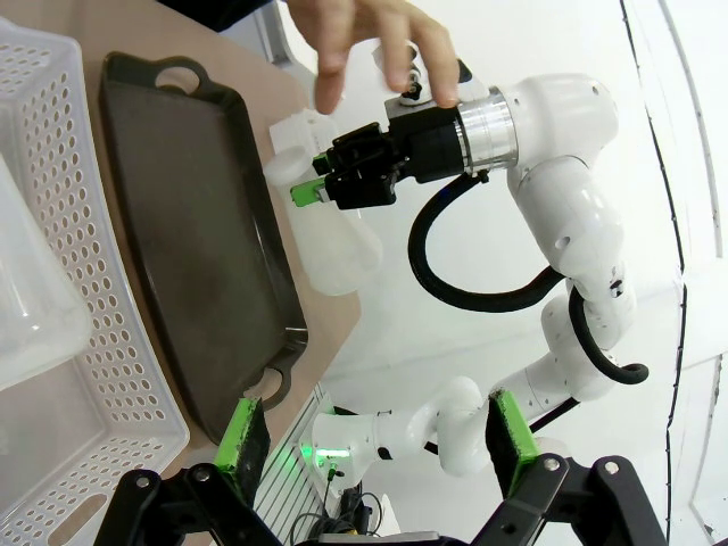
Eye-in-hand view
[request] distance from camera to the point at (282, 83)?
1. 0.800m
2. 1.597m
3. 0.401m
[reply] 1
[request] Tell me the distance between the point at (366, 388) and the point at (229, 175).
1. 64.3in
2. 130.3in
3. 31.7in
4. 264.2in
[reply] 1
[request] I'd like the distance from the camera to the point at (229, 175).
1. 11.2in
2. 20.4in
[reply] 2
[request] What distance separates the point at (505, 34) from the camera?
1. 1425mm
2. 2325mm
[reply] 1
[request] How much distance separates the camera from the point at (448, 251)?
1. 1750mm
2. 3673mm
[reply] 1
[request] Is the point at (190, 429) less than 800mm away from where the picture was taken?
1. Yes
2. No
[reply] 1
